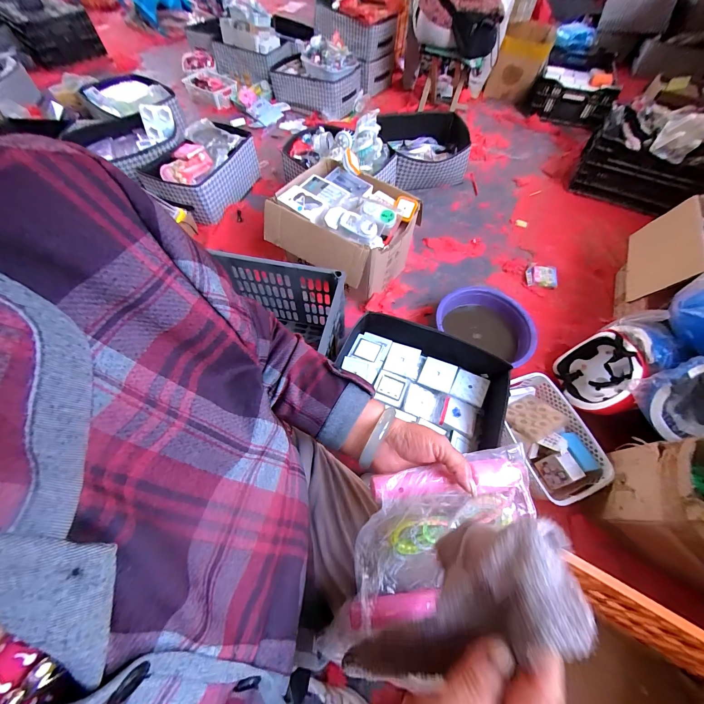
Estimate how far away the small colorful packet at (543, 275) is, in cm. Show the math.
Endpoints: (524, 275), (557, 278)
True size: about 12.7 cm
Size in the image = sqrt((557 - 524)^2 + (278 - 275)^2) = 33 px
Focal length: about 300 px
Depth = focal length * true size / size in the image = 300 * 12.7 / 33 = 115.5 cm
